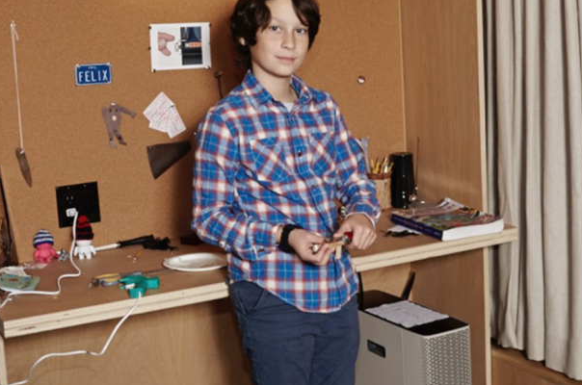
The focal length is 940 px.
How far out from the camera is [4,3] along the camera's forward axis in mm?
2351

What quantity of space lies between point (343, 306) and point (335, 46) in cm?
95

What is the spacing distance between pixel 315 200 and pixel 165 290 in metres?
0.40

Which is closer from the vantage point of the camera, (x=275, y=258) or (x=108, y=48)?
(x=275, y=258)

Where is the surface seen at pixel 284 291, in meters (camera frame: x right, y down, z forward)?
(-0.01, 0.22, 2.11)

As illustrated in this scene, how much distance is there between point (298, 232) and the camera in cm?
203

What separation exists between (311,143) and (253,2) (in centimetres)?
36

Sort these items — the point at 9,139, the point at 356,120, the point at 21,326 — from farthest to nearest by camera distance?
1. the point at 356,120
2. the point at 9,139
3. the point at 21,326

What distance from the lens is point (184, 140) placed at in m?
2.62

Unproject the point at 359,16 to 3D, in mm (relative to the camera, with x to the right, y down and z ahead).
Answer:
(210, -535, 2849)

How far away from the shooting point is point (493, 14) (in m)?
2.68

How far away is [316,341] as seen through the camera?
7.22 feet

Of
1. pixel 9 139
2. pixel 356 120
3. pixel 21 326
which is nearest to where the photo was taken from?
pixel 21 326

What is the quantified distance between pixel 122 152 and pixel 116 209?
157 millimetres

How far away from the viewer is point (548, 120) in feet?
8.19

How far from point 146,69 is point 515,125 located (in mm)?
1038

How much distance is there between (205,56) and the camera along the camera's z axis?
8.61ft

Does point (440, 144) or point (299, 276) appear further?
point (440, 144)

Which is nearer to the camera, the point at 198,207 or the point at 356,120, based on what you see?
the point at 198,207

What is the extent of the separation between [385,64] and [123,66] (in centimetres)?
84

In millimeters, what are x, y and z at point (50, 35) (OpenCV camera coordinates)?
(-625, -409, 2420)

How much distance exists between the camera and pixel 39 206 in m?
2.47

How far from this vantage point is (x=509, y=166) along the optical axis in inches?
105
